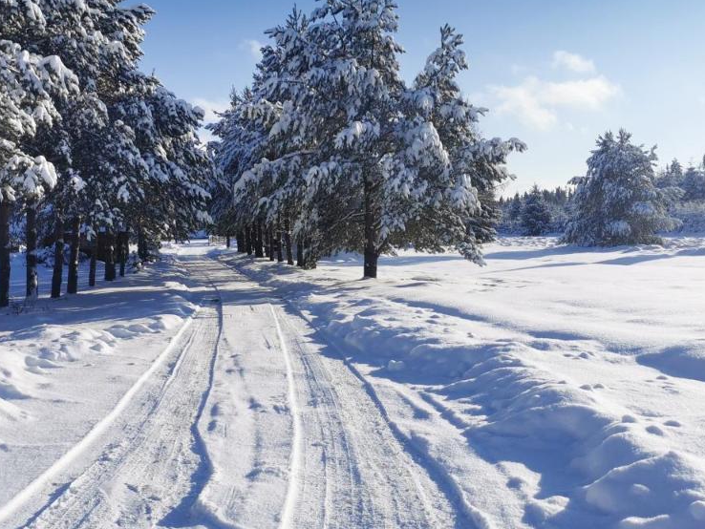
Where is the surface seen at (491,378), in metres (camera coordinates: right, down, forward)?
(1.59, 1.31, 7.04)

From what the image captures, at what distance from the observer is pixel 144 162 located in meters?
16.3

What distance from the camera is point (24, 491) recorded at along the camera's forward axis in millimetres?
3863

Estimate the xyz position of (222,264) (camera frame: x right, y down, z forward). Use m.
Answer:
(-8.84, -0.02, 37.93)

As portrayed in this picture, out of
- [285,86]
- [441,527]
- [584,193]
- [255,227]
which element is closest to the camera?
[441,527]

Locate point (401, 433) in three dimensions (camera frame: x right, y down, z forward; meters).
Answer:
(0.43, 1.54, 5.48)

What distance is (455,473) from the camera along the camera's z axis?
4.61 m

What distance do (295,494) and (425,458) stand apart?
4.15ft

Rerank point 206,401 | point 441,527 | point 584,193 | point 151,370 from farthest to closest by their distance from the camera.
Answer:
point 584,193 > point 151,370 > point 206,401 > point 441,527

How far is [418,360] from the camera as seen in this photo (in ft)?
27.8

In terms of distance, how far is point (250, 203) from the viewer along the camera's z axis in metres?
21.9

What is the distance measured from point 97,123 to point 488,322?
12.0 metres

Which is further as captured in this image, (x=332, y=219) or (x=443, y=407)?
(x=332, y=219)

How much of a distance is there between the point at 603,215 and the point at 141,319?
4674 cm

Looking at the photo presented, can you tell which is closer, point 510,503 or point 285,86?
point 510,503

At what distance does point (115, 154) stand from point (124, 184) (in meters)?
1.06

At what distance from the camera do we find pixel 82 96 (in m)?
14.3

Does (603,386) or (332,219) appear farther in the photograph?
(332,219)

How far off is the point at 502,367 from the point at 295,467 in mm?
3537

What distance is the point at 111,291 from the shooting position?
19592 millimetres

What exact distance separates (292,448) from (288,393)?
1739 millimetres

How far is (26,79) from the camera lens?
36.2ft

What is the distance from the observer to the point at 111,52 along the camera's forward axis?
1535 centimetres
